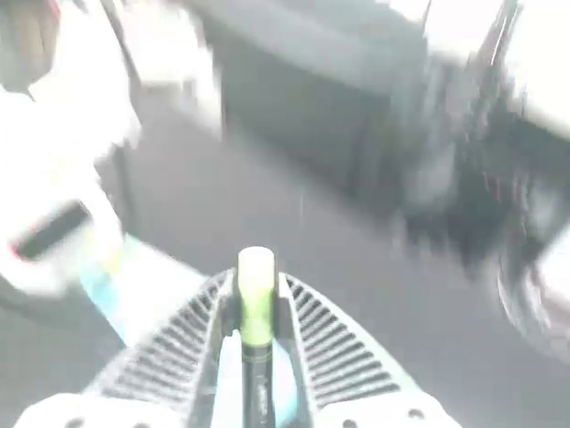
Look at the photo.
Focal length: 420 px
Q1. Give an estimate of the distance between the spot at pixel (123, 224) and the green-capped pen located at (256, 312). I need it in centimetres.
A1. 35.7

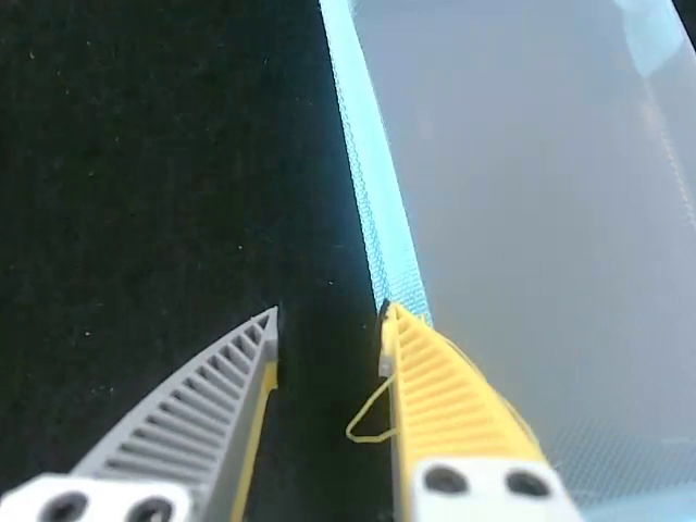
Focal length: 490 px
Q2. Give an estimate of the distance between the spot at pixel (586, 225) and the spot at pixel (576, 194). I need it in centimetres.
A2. 1.1

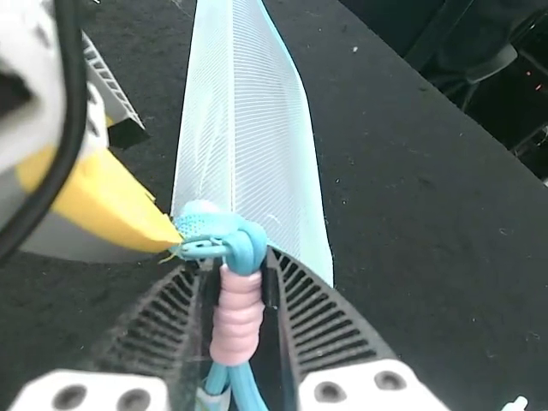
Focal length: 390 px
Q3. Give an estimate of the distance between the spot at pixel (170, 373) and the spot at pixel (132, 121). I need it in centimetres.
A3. 10.4

